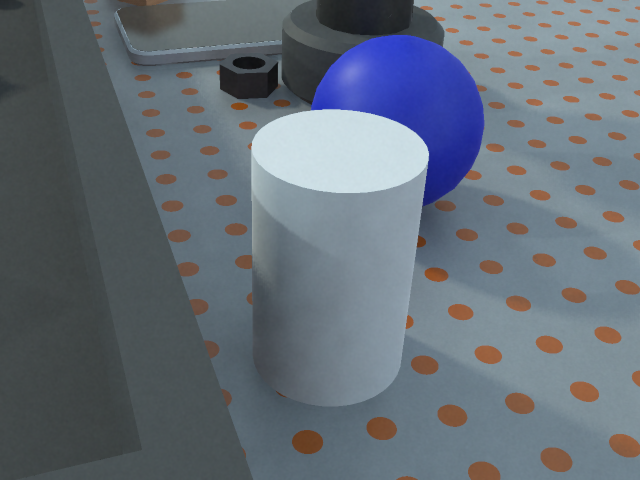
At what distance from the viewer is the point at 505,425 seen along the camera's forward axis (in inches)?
8.84

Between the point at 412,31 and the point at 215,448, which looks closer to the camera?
the point at 215,448

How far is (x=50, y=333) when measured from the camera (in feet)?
0.80

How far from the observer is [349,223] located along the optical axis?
0.19 meters

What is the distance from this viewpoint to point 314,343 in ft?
0.70

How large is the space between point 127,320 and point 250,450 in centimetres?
8.6

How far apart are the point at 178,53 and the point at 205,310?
20.8 cm

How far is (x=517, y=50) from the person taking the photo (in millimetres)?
468

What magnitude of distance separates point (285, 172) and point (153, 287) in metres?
0.06

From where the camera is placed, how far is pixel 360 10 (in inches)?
14.64

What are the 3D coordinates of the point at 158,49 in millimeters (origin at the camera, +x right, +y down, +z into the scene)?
(-85, -101, 423)

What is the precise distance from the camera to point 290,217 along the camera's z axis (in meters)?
0.20

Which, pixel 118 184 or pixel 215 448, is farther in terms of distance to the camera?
pixel 118 184

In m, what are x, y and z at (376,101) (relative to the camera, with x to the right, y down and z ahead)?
(0.019, -0.047, 0.274)

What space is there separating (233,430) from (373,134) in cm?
11.2

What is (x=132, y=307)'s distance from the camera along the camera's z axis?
0.469 feet
